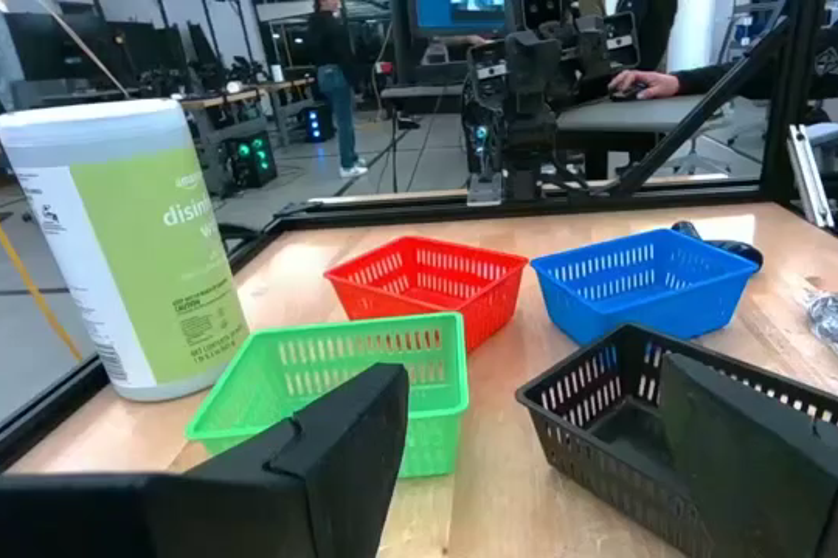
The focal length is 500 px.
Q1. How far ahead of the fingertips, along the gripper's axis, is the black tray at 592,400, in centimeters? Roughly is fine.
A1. around 19 cm

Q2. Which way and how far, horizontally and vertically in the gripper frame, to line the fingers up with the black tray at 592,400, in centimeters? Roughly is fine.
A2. 6 cm right; 13 cm down

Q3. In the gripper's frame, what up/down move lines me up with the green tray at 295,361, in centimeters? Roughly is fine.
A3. 13 cm down

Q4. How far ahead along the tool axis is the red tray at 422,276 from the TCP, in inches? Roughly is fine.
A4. around 16 in

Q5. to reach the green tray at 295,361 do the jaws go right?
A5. no

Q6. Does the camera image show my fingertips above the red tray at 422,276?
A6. no

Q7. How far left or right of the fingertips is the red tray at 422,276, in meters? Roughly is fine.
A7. 0.08 m left

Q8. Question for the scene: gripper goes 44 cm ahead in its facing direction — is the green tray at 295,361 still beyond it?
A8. no

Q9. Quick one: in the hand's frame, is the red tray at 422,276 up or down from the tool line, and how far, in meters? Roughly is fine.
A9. 0.12 m down

